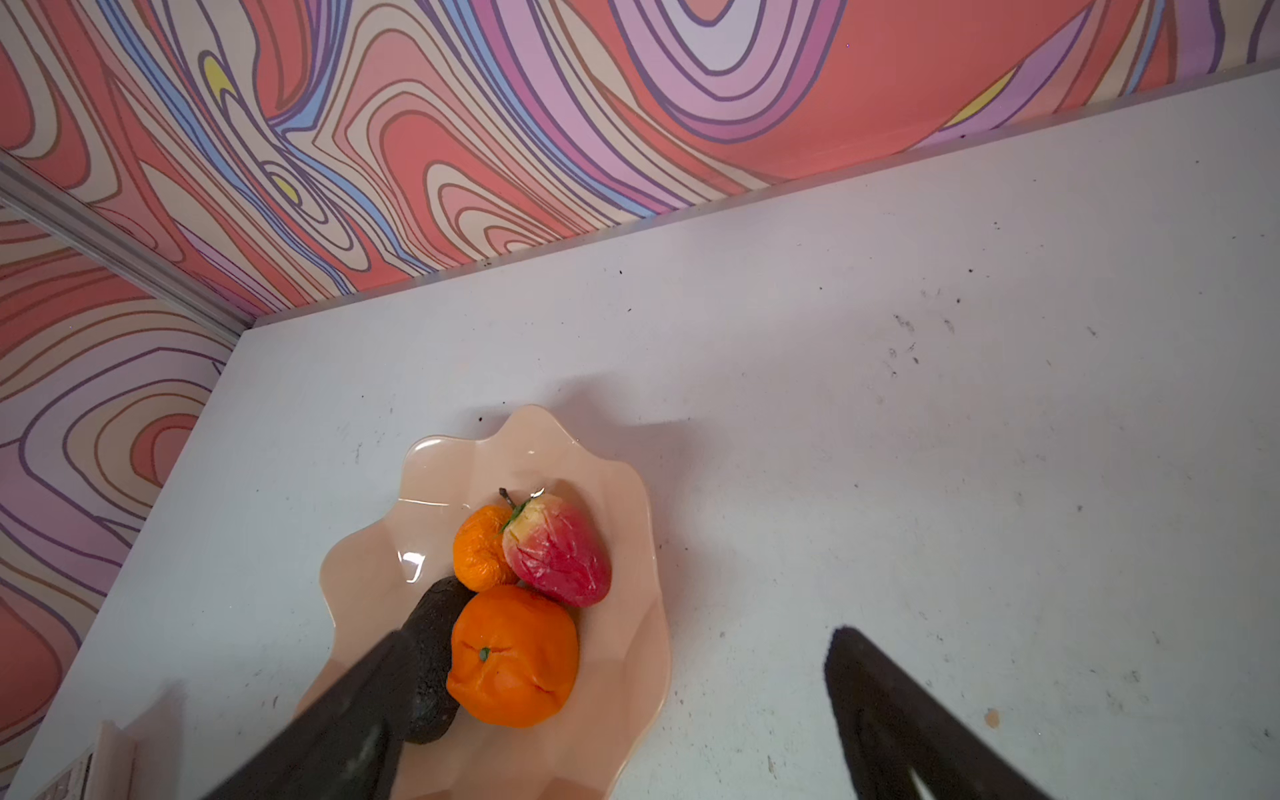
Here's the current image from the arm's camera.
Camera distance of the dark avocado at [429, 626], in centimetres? ~28.5 cm.
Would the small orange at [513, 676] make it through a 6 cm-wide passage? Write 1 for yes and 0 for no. 0
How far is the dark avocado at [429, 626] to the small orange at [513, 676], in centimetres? ~7.8 cm.
